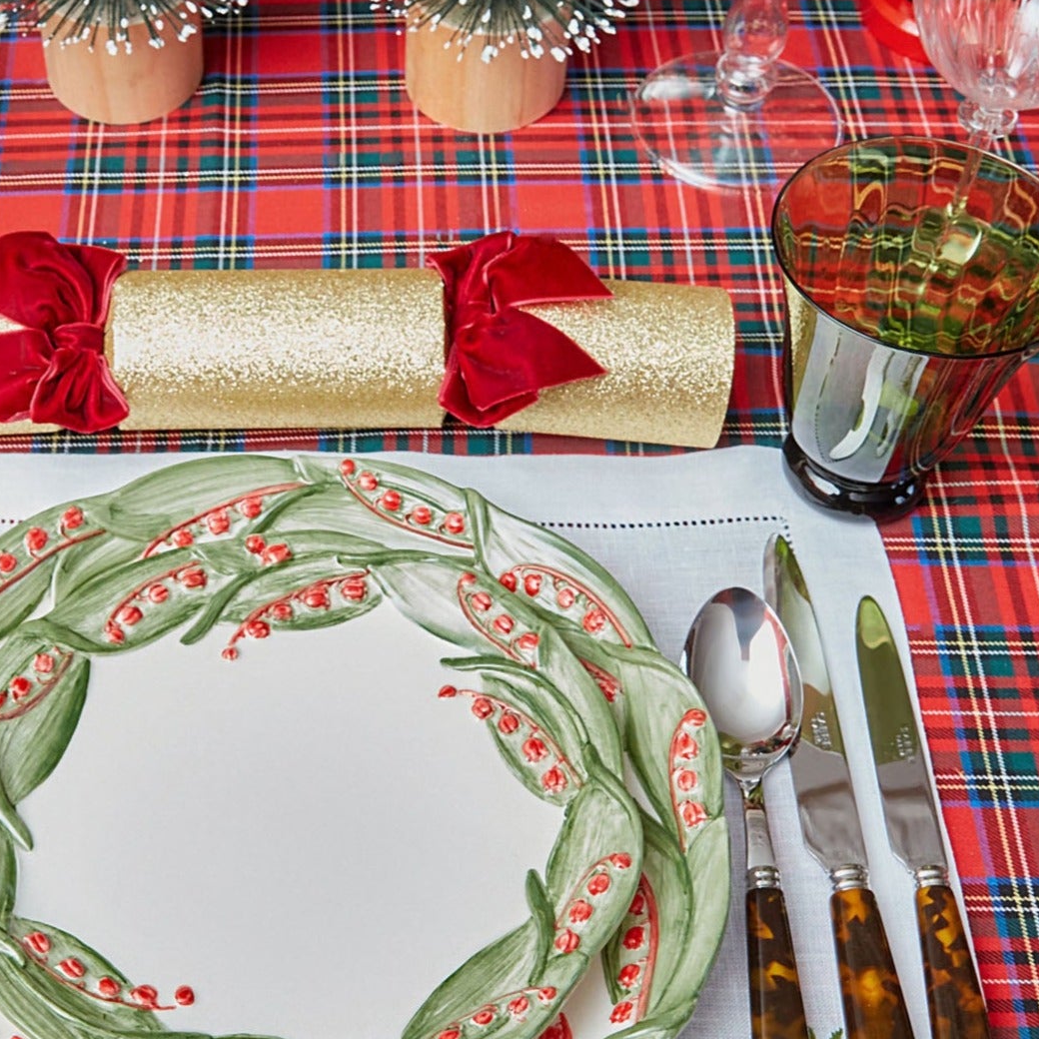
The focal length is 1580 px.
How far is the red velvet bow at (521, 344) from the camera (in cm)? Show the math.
Edge pixels: (495, 232), (494, 425)
Real span ~ 9.4 cm
Apparent span = sqrt((495 - 494)**2 + (425 - 232)**2) = 193 px
Distance = focal length * real span / apparent span = 1580 * 9.4 / 193 = 77.0 cm
